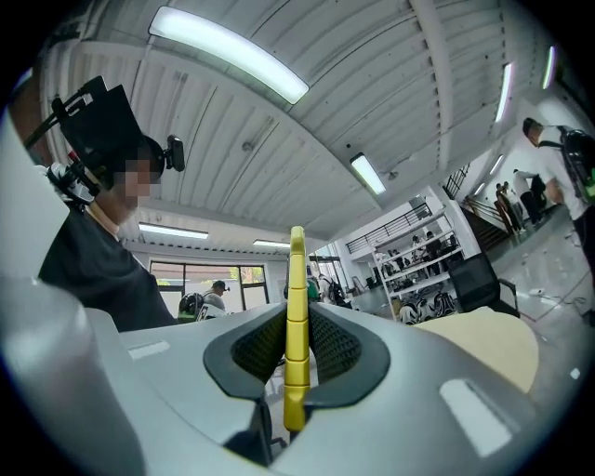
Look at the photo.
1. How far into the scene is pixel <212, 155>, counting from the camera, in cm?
approximately 139.2 cm
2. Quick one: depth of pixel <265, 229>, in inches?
approximately 117.8 in
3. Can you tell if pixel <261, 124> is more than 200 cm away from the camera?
no
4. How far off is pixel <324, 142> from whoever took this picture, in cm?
approximately 163.1 cm
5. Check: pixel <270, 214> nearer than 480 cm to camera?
yes
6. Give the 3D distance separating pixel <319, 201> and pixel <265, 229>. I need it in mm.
approximately 1291 mm
